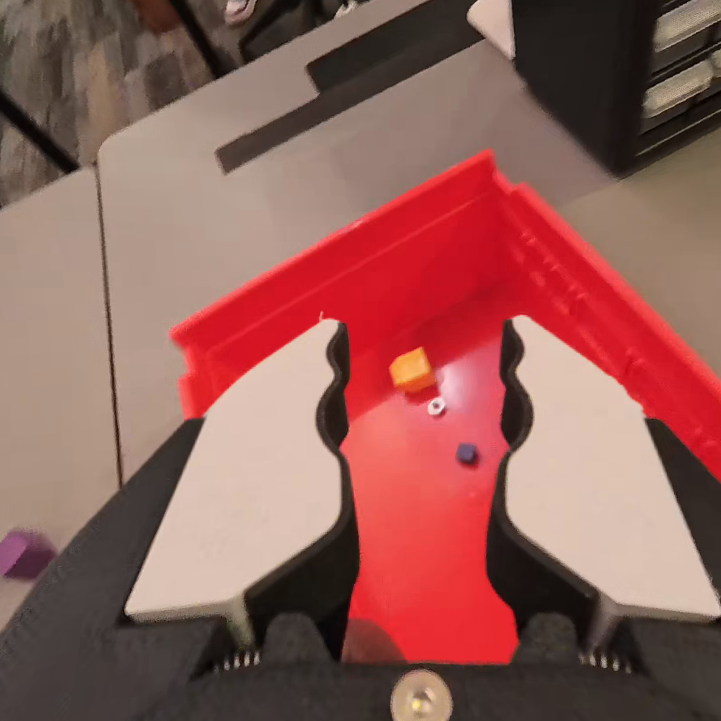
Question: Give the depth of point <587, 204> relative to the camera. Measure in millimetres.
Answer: 359 millimetres

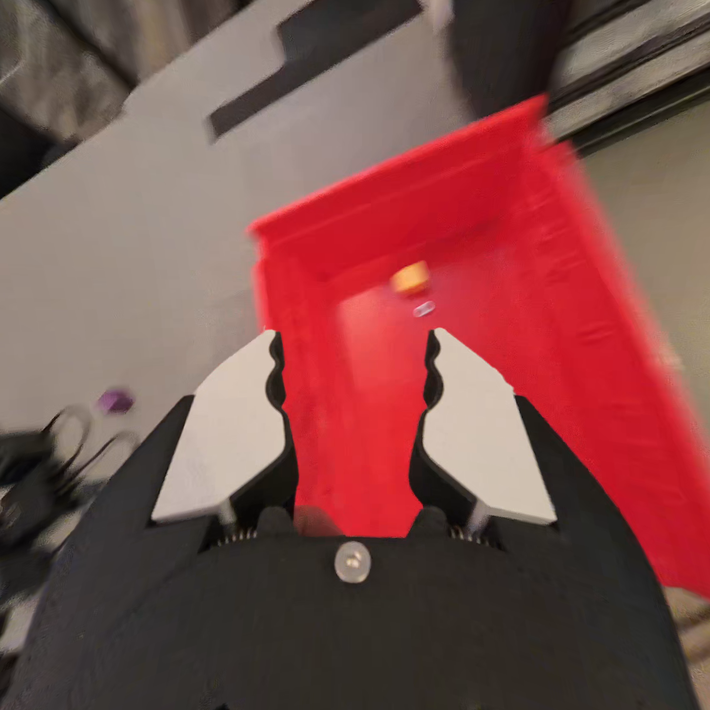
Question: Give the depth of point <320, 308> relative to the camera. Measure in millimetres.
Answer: 300 millimetres

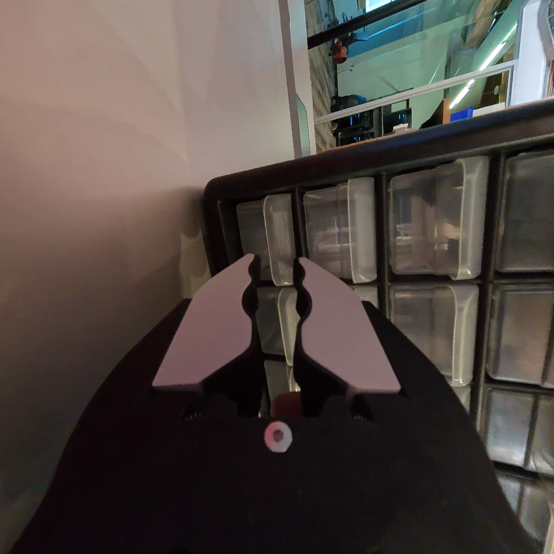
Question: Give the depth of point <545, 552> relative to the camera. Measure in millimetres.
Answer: 132 millimetres

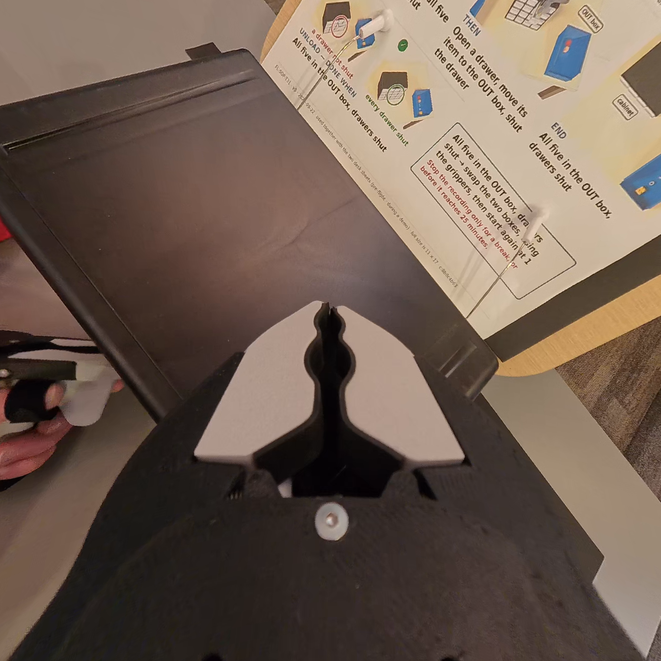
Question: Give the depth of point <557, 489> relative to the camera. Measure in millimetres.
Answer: 402 millimetres

